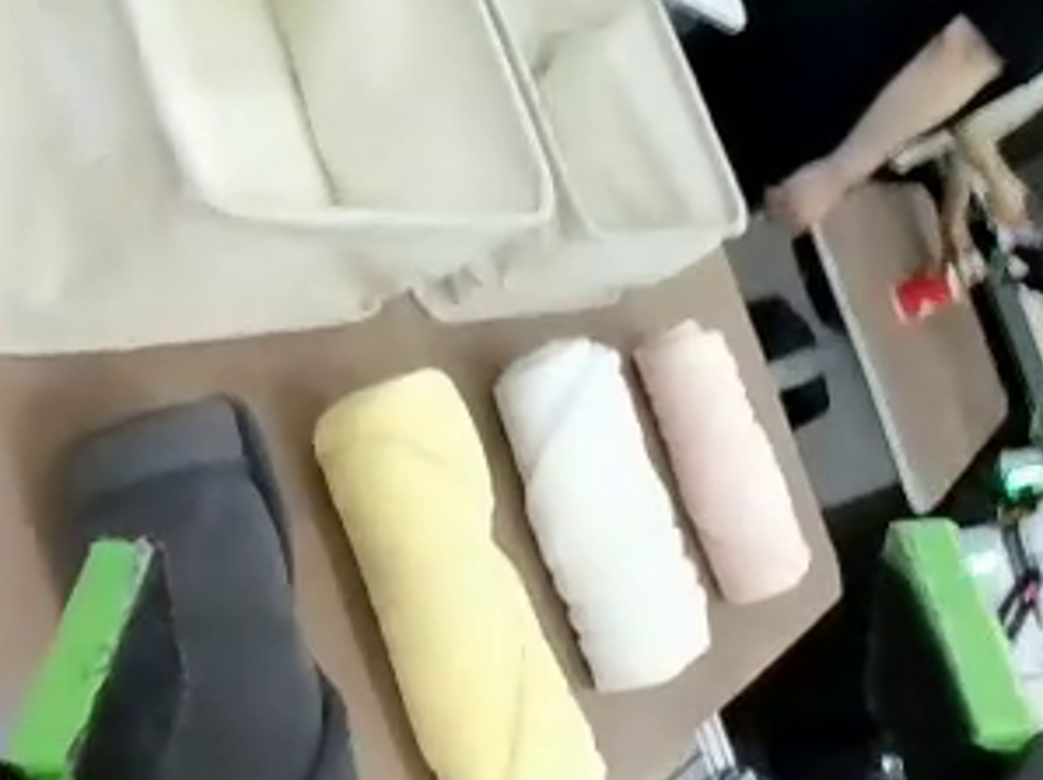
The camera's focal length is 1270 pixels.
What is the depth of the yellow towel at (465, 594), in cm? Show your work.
Actual size ≈ 6.8 cm
Opposite edges: (382, 626), (516, 575)
Apparent size = √((516 - 382)² + (626 - 575)²) = 143 px
Distance = focal length × actual size / apparent size = 1270 × 6.8 / 143 = 60.4 cm
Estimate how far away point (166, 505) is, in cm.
43.8
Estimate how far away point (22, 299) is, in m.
0.470
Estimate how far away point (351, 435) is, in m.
0.585
